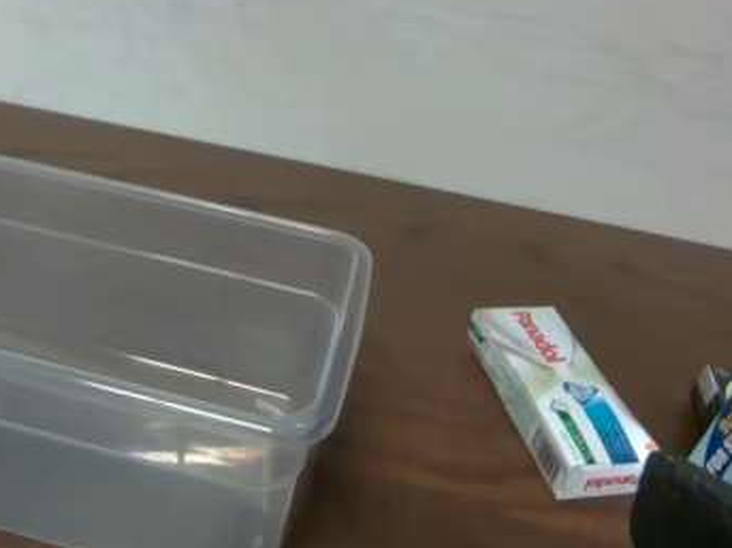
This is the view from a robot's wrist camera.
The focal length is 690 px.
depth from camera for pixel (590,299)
~0.507 m

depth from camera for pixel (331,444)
~0.340 m

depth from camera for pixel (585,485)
~0.336 m

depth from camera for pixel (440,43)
~0.555 m

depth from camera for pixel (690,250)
~0.608 m

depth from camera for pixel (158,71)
~0.588 m

